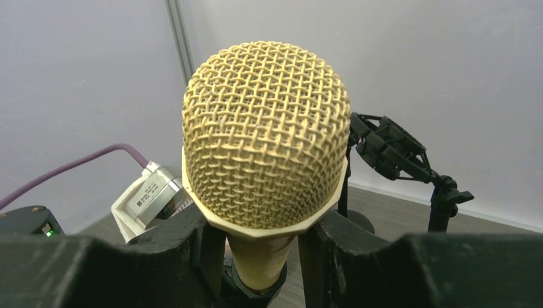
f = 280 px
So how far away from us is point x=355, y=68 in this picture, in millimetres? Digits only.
566
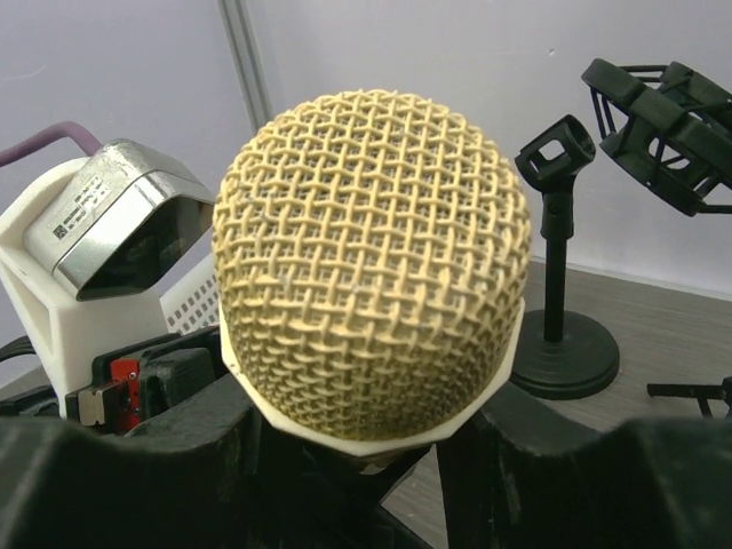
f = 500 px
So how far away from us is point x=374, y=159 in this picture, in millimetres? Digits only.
73
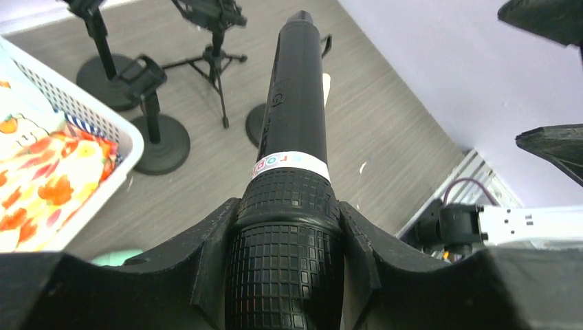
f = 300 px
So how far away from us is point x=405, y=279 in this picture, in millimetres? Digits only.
50
